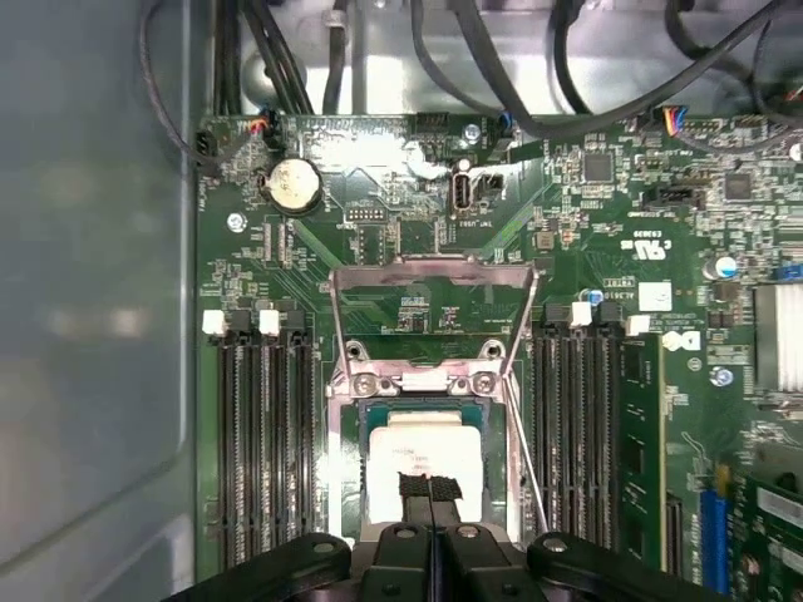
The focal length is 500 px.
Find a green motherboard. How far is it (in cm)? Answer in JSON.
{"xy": [586, 270], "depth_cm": 20.2}
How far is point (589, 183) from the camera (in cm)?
20.3
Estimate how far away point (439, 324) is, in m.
0.20
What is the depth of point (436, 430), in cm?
19.1
